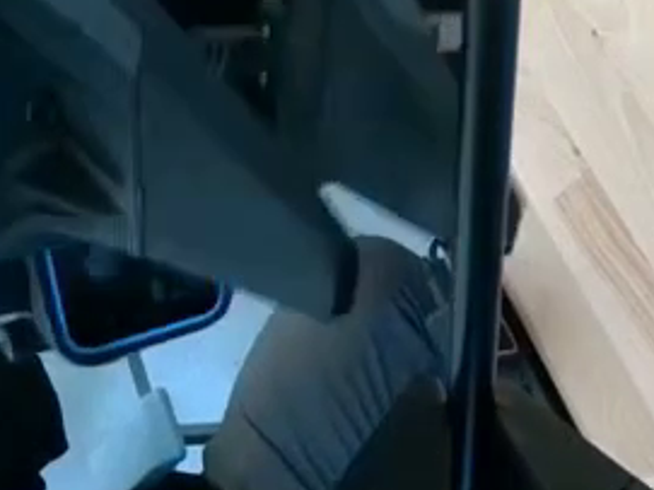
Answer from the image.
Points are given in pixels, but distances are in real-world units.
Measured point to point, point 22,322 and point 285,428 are 73 cm apart.
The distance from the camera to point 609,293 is 47 cm.
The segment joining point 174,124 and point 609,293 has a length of 42 cm.
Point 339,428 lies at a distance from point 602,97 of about 50 cm.
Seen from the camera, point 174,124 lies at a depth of 11 cm.
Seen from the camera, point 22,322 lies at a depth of 19 cm.
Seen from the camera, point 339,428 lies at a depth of 85 cm.
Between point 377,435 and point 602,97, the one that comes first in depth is point 377,435.
